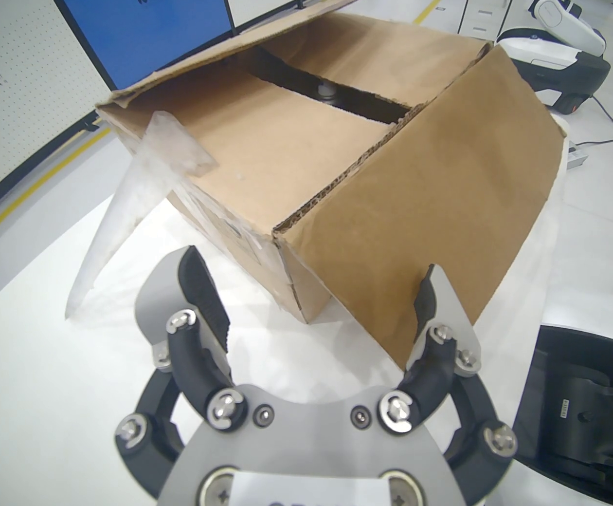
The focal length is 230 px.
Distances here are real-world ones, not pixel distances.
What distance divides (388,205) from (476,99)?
0.147 metres

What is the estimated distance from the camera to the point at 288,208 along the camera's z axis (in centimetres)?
12.0

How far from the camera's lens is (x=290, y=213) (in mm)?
118

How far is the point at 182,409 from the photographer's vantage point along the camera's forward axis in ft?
0.704

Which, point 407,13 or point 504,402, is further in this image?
point 407,13

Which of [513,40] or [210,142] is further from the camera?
[513,40]

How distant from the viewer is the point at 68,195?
4.472 ft

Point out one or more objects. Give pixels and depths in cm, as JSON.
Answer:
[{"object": "white label", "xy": [306, 497], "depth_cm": 4.5}]

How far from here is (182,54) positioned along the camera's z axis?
2058mm

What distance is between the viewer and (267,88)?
0.199 metres

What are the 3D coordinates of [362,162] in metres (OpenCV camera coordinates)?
(0.032, -0.052, 0.133)

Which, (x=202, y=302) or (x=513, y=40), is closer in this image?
(x=202, y=302)

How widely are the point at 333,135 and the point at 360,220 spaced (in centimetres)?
6.9

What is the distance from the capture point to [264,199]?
12.5 cm

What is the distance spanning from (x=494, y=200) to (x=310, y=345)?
207 millimetres

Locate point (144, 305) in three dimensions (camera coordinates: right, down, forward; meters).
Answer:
(-0.057, 0.019, 0.081)

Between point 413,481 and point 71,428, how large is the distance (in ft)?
1.089

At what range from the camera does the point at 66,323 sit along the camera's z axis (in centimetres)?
27.1
